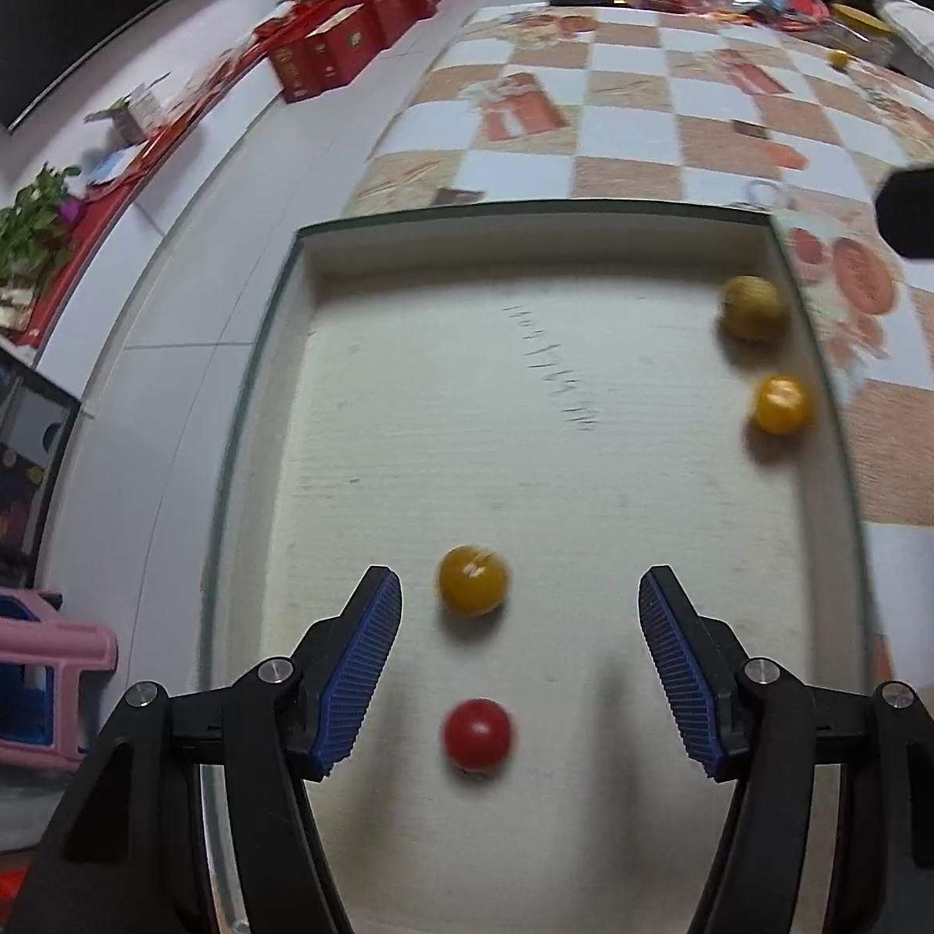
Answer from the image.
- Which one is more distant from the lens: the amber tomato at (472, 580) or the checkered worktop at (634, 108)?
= checkered worktop
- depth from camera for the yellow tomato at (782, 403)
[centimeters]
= 15.3
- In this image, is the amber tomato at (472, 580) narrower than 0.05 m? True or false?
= true
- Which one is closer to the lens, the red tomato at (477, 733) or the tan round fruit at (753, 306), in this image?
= red tomato
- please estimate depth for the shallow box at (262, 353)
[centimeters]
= 16.6
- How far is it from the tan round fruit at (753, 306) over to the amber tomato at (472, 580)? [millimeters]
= 142
